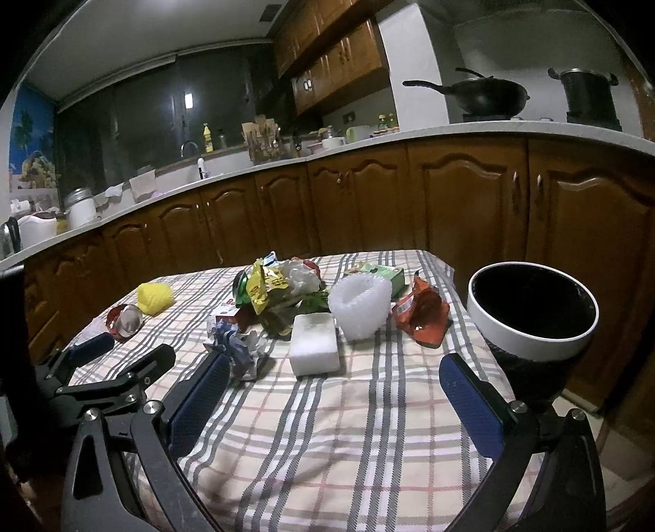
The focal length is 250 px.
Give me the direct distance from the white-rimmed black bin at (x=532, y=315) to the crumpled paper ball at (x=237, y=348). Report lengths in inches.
Around 16.5 in.

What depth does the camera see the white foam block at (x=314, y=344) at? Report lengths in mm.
About 249 mm.

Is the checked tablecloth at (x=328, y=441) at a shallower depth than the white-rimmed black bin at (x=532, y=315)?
yes

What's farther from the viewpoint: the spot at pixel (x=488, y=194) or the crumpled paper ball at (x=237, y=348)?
I think the spot at pixel (x=488, y=194).

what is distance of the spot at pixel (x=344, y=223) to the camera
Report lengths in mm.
It's about 1329 mm away.

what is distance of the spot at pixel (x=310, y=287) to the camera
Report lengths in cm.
Roughly 35.0 cm from the viewpoint.

